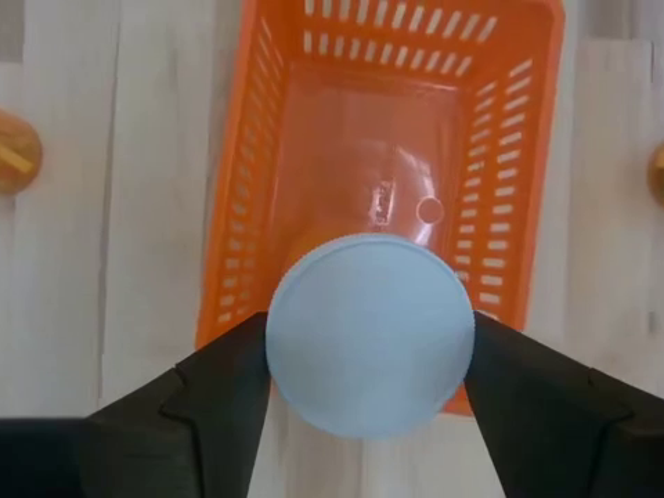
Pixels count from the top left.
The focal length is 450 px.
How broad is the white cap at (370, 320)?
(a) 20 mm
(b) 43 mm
b
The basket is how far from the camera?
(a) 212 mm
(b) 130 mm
a
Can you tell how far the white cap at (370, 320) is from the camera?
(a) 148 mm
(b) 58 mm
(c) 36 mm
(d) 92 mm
d
